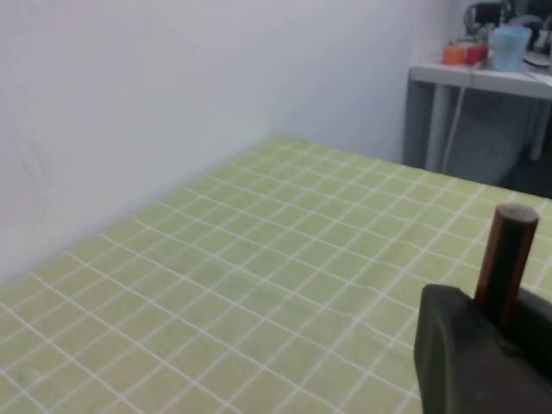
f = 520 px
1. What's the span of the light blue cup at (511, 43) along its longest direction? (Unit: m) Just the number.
0.089
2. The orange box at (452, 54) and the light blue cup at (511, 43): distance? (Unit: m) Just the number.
0.133
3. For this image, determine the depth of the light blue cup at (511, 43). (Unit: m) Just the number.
1.093
